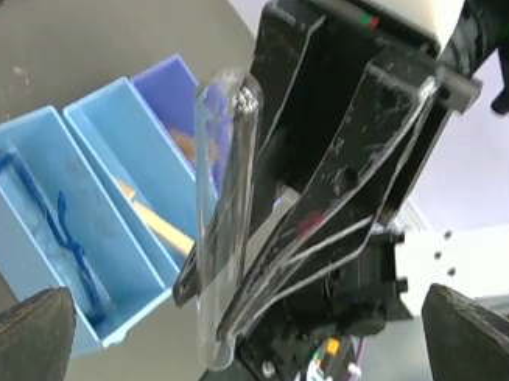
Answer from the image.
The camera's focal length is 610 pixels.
<question>How much do the fingers need to go left or right to get in line with the light-blue bin located at (7, 221)?</question>
<answer>With respect to the gripper tips, the lateral displacement of the light-blue bin located at (7, 221) is 16.3 cm left.</answer>
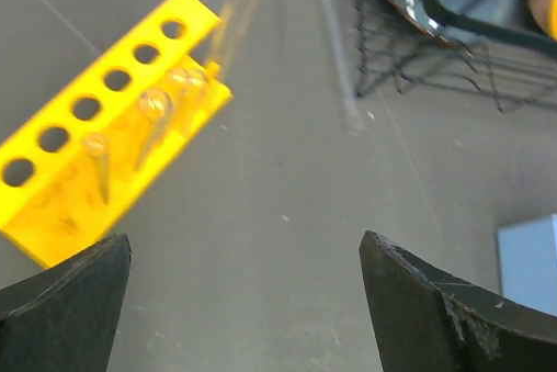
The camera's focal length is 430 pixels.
<question>How much do the fingers need to go left or right to get in line with the light-blue bin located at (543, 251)?</question>
<answer>With respect to the gripper tips, the lateral displacement of the light-blue bin is 29.0 cm right.</answer>
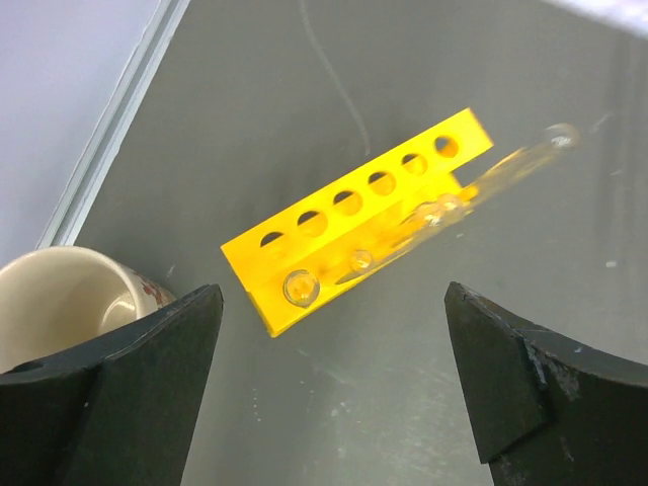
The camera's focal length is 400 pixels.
<question>How much do the fingers need to go left or right to get in line with the beige cup?</question>
<answer>With respect to the gripper tips, the lateral displacement of the beige cup is 18.9 cm left.</answer>
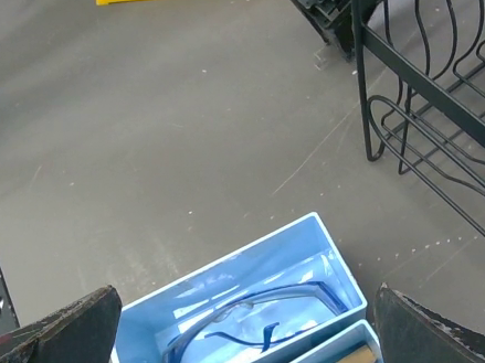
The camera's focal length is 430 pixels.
<question>How much do the fingers need to go left or right to get in line with the rack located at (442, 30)?</question>
<answer>With respect to the gripper tips, the lateral displacement of the rack is 18.5 cm right.</answer>
